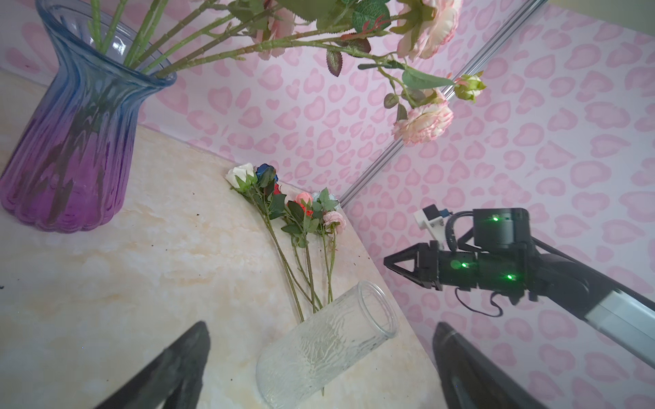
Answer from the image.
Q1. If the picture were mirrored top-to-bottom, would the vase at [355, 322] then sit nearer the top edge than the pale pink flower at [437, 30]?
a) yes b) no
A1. a) yes

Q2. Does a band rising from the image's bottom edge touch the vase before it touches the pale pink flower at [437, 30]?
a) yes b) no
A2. a) yes

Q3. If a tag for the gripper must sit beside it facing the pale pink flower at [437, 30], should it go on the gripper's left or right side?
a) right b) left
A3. a) right

